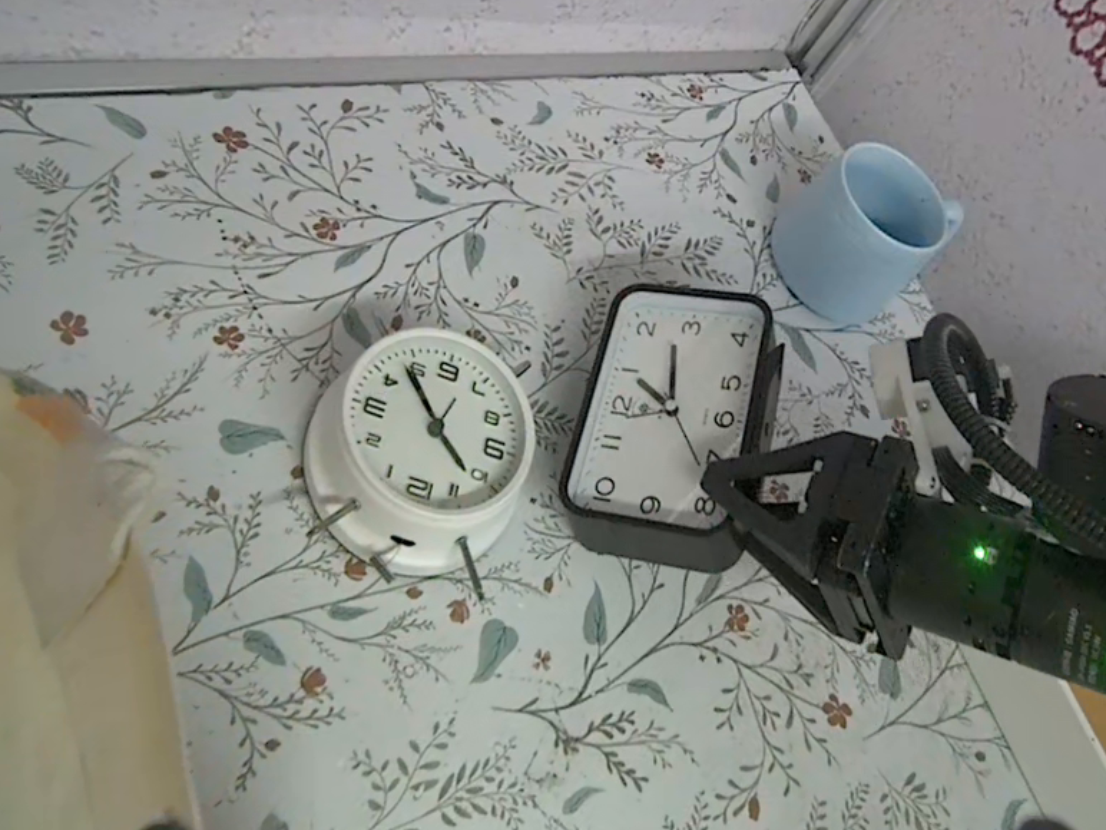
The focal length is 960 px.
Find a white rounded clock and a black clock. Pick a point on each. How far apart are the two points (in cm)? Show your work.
White rounded clock: pixel (421, 420), depth ≈ 47.0 cm
Black clock: pixel (679, 402), depth ≈ 55.0 cm
Offset in the image plane ≈ 13.0 cm
Depth offset = 55.0 − 47.0 = 8.0 cm
Straight-line distance = √(offset in the image plane² + depth offset²) = √(13.0² + 8.0²) = 15.3 cm
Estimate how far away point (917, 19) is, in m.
0.822
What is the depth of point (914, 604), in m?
0.412
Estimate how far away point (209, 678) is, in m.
0.420
